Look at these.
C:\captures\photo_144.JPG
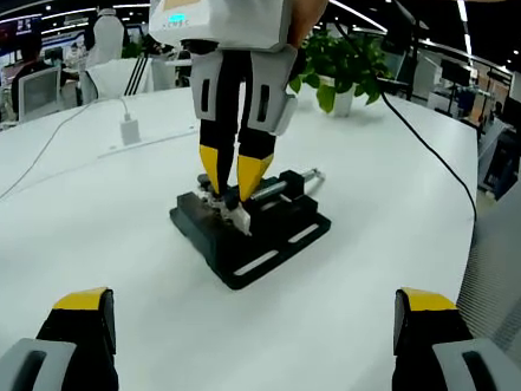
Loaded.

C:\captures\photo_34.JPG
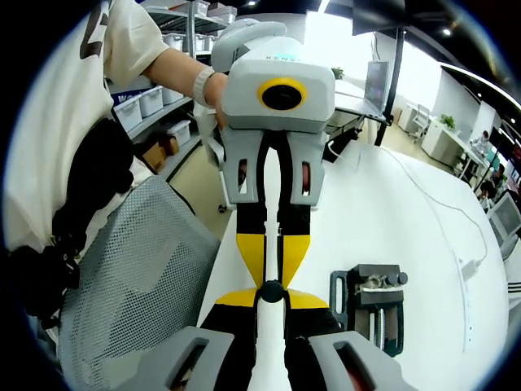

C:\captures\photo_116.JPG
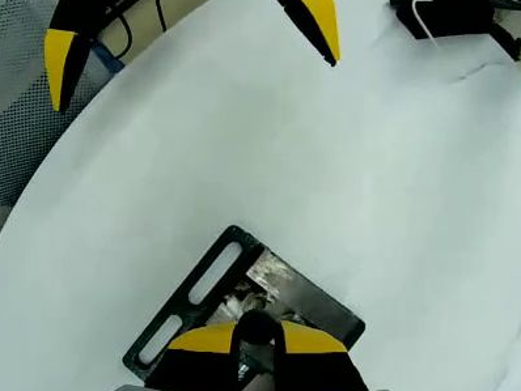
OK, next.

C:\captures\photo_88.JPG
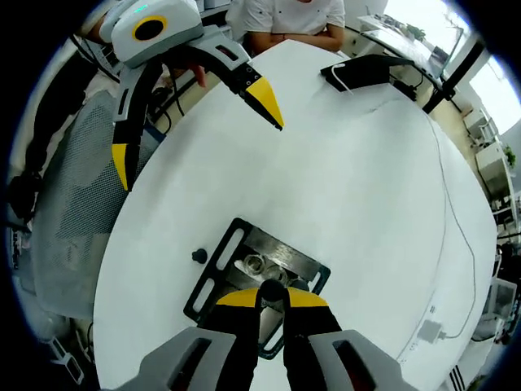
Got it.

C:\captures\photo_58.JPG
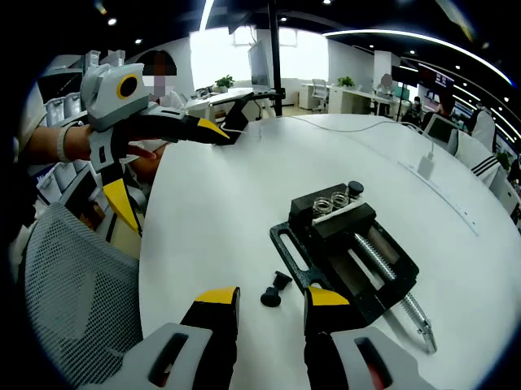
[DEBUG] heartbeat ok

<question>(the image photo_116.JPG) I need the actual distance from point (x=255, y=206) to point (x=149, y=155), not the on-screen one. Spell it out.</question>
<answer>Ten centimetres</answer>
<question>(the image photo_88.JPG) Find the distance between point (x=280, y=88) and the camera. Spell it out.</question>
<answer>Twenty-six centimetres</answer>
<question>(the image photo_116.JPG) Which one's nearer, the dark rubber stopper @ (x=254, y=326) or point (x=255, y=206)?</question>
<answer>The dark rubber stopper @ (x=254, y=326)</answer>
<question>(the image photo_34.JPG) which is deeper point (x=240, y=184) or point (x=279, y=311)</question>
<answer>Point (x=279, y=311)</answer>
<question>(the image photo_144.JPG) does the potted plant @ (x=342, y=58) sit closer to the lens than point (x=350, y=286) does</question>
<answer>No</answer>
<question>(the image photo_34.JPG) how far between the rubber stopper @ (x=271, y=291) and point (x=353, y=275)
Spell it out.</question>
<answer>Sixteen centimetres</answer>
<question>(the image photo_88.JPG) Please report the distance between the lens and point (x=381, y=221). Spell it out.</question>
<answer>Twenty-one centimetres</answer>
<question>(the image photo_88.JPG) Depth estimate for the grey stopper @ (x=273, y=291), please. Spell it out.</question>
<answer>Eleven centimetres</answer>
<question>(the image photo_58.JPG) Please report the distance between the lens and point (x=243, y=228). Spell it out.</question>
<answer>Twenty-two centimetres</answer>
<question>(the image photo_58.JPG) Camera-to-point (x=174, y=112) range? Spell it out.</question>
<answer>Seventeen centimetres</answer>
